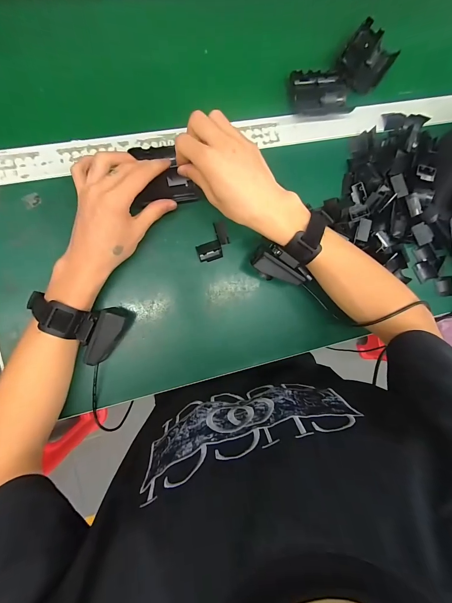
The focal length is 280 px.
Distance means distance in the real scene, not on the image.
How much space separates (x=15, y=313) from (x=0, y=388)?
0.095m

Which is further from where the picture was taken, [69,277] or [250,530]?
[69,277]

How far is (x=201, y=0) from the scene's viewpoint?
1.673 ft

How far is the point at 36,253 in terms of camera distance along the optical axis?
1.180 ft

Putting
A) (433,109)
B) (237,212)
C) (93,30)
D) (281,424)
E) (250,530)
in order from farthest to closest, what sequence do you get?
(93,30), (433,109), (237,212), (281,424), (250,530)

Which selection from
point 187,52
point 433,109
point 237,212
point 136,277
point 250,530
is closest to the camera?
point 250,530

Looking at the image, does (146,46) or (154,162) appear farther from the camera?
(146,46)

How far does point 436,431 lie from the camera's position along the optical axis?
0.217 metres

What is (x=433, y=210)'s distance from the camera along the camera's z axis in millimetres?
415

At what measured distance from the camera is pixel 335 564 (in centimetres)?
15.4

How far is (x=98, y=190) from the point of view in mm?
294

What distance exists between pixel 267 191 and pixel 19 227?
301 mm

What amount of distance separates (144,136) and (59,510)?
42.6 cm

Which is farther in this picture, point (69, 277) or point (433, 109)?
point (433, 109)

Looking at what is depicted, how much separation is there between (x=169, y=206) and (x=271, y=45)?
456 millimetres

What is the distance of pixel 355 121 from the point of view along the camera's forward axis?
1.379 ft

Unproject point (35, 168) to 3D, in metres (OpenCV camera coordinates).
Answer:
(-0.235, -0.164, 0.354)

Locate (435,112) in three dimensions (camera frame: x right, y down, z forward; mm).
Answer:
(307, -276, 410)

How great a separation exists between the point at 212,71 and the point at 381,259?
511 millimetres

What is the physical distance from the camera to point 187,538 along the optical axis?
7.59 inches

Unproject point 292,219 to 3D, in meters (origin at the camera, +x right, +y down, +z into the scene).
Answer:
(0.073, -0.090, 0.309)

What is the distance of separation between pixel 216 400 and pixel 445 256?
405mm

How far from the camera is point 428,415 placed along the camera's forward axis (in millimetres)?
232
